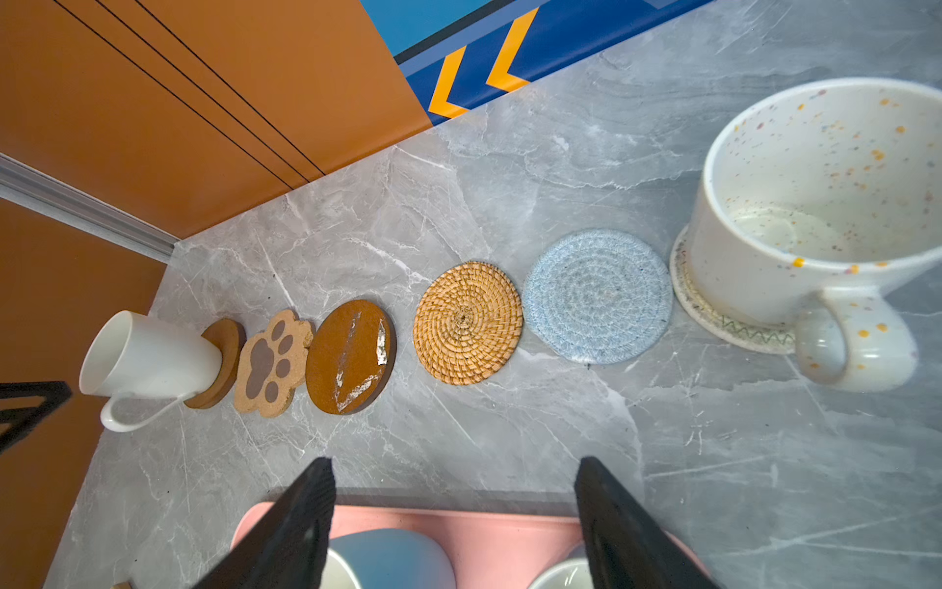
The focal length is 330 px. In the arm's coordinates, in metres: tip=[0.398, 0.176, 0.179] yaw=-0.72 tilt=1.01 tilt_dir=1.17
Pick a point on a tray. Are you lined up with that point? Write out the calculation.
Tray: at (509, 526)
Where the gripper would land, going straight down: (563, 466)
Gap right in the picture: about -0.041 m
Gap up in the picture: about -0.034 m
Picture right, in the arm's axes = (cos(yaw), sin(yaw)) = (cos(-0.72), sin(-0.72)) = (0.752, -0.659)
Picture up, in the arm's axes = (-sin(yaw), cos(yaw)) = (0.659, 0.752)
Move = gap right * picture right + gap up * picture up = -0.041 * (0.752, -0.659) + (-0.034) * (0.659, 0.752) = (-0.053, 0.001) m
Target = tip + move = (0.398, 0.176) + (-0.053, 0.001) = (0.345, 0.177) m
Distance to move = sqrt((-0.053)^2 + 0.001^2) = 0.053 m
Lined up (within 0.02 m)? 0.053 >= 0.02, so no
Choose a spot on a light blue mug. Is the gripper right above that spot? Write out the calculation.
Light blue mug: at (393, 555)
Where the gripper would land, going straight down: (563, 466)
Gap right in the picture: about -0.086 m
Gap up in the picture: about -0.040 m
Picture right, in the arm's axes = (cos(yaw), sin(yaw)) = (cos(-0.72), sin(-0.72)) = (0.752, -0.659)
Picture up, in the arm's axes = (-sin(yaw), cos(yaw)) = (0.659, 0.752)
Move = gap right * picture right + gap up * picture up = -0.086 * (0.752, -0.659) + (-0.040) * (0.659, 0.752) = (-0.091, 0.027) m
Target = tip + move = (0.398, 0.176) + (-0.091, 0.027) = (0.307, 0.203) m
Distance to move = sqrt((-0.091)^2 + 0.027^2) = 0.095 m
Lined up (within 0.02 m)? 0.095 >= 0.02, so no
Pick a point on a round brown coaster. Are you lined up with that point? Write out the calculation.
Round brown coaster: at (231, 347)
Where the gripper would land, going straight down: (563, 466)
Gap right in the picture: about -0.393 m
Gap up in the picture: about 0.130 m
Picture right, in the arm's axes = (cos(yaw), sin(yaw)) = (cos(-0.72), sin(-0.72)) = (0.752, -0.659)
Picture up, in the arm's axes = (-sin(yaw), cos(yaw)) = (0.659, 0.752)
Move = gap right * picture right + gap up * picture up = -0.393 * (0.752, -0.659) + 0.130 * (0.659, 0.752) = (-0.210, 0.357) m
Target = tip + move = (0.398, 0.176) + (-0.210, 0.357) = (0.188, 0.533) m
Distance to move = sqrt((-0.210)^2 + 0.357^2) = 0.414 m
Lined up (within 0.02 m)? 0.414 >= 0.02, so no
